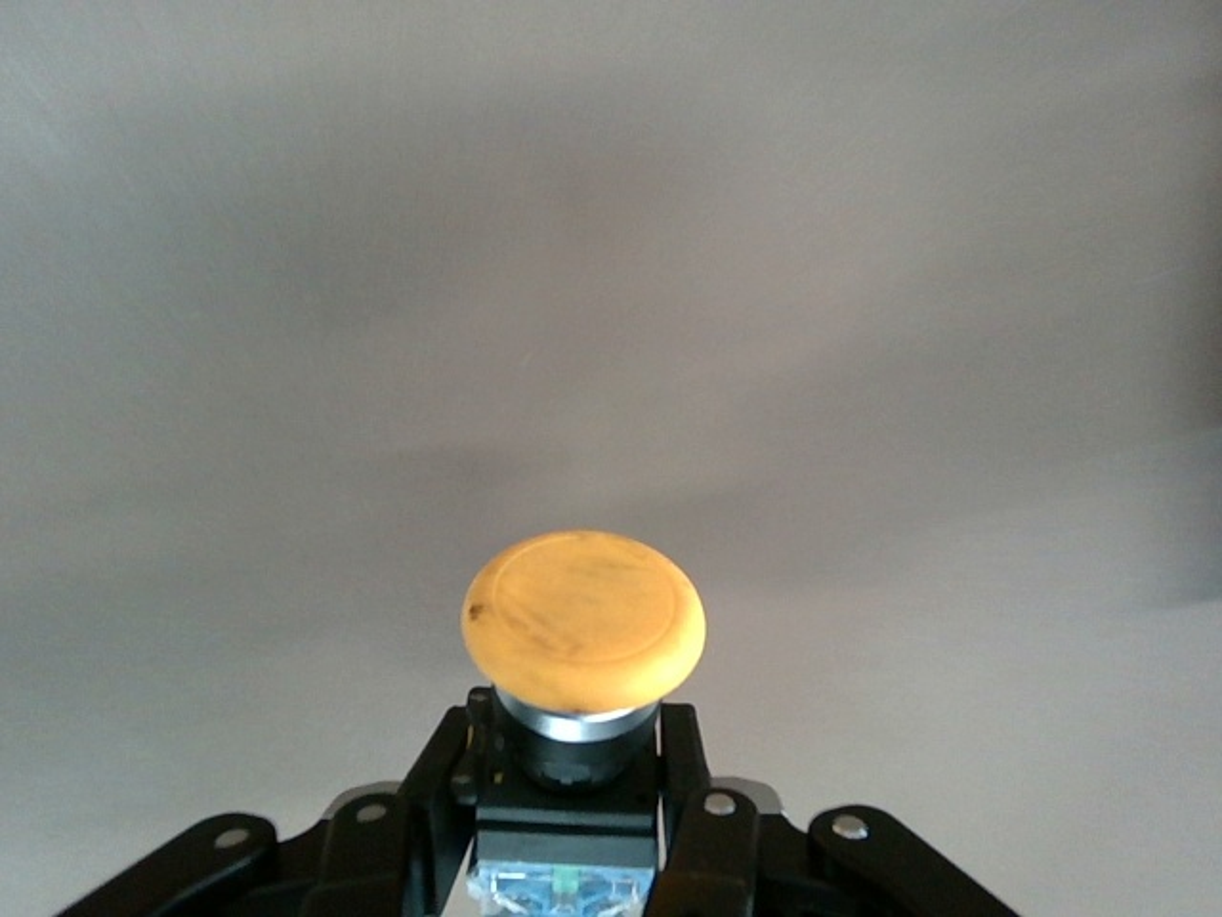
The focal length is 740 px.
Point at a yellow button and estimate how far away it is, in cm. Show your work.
Location: (583, 621)
Edge pixels: (463, 622), (703, 622)
Apparent size = 703 − 463 = 240 px
Real size ≈ 3.9 cm
Distance = focal length × real size / apparent size = 740 × 3.9 / 240 = 12.0 cm
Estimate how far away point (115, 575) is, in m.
0.22
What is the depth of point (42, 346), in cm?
17.8
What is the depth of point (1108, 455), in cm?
20.0
